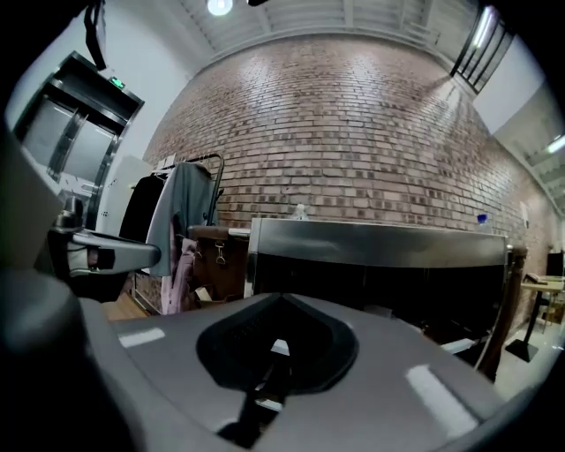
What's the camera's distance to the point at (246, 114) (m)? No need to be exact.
Close to 1.01 m.
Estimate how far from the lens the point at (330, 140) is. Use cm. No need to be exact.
Somewhere near 78 cm.
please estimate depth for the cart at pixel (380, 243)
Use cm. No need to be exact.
Looks like 22 cm.
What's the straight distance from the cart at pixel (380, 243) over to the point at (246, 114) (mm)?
They're about 1432 mm apart.
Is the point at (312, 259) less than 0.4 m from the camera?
Yep
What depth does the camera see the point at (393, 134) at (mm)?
About 682 mm from the camera.
